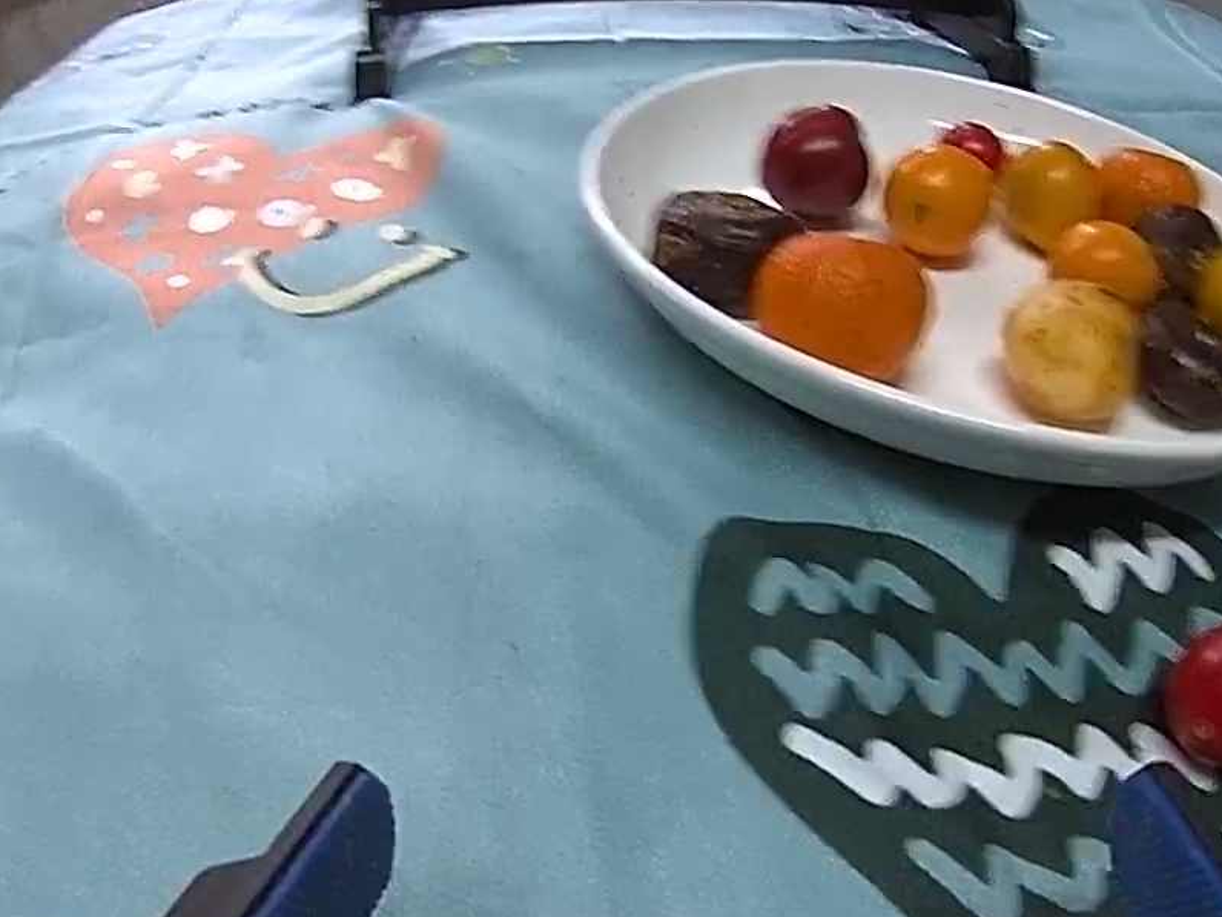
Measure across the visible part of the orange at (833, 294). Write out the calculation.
Physical size ~ 4.4 cm
Endpoints: (758, 269), (925, 325)
Size in the image = sqrt((925 - 758)**2 + (325 - 269)**2) = 176 px
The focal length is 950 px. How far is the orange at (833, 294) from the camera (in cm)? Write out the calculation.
Depth = focal length * physical size / size in the image = 950 * 4.4 / 176 = 23.8 cm
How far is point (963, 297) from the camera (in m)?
0.287
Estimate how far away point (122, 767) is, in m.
0.151
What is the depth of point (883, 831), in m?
0.164
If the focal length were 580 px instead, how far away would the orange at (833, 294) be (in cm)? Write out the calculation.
Depth = focal length * physical size / size in the image = 580 * 4.4 / 176 = 14.5 cm
